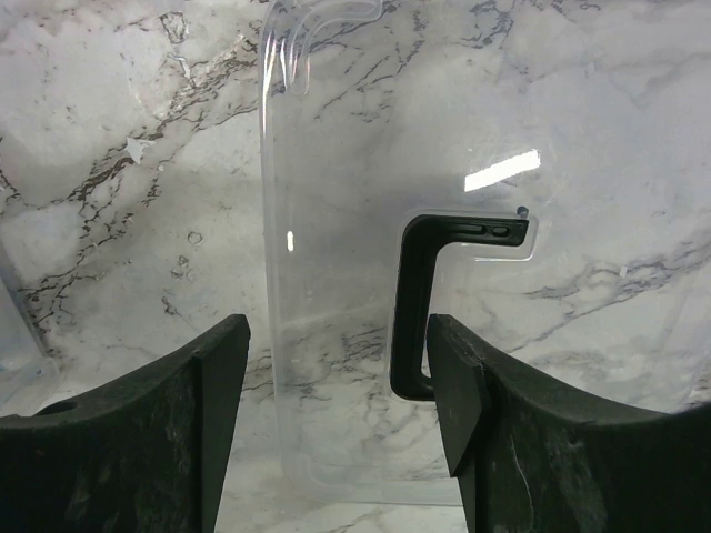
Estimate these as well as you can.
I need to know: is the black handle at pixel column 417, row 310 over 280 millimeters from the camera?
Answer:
no
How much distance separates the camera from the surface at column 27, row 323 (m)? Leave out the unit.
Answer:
0.185
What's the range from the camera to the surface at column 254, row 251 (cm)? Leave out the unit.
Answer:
17.1
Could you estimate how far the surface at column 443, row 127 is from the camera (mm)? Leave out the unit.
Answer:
149
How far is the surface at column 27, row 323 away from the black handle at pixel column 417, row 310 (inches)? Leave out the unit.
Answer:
6.5
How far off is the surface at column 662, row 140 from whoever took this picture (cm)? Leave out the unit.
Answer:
14.9
